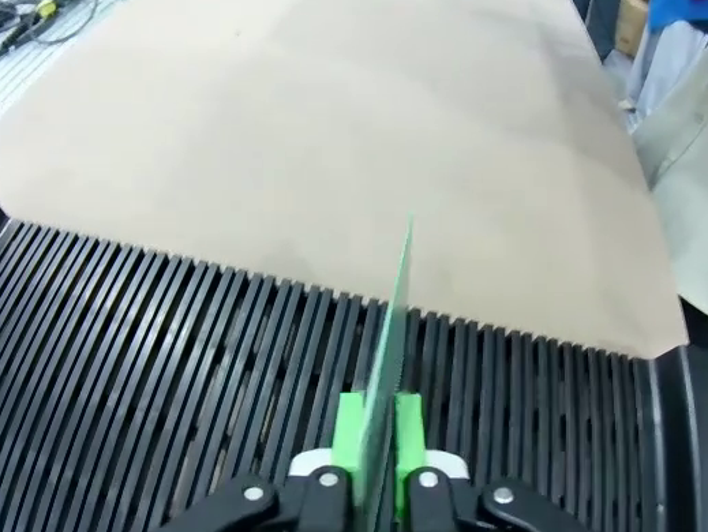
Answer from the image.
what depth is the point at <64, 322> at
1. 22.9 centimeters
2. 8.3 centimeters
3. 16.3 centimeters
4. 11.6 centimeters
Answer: 1
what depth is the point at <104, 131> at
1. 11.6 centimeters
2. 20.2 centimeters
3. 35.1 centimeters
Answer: 3
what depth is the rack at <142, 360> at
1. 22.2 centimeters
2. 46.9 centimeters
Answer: 1
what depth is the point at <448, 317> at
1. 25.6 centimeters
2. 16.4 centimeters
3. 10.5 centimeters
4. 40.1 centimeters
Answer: 1
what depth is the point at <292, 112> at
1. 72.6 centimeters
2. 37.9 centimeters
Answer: 2
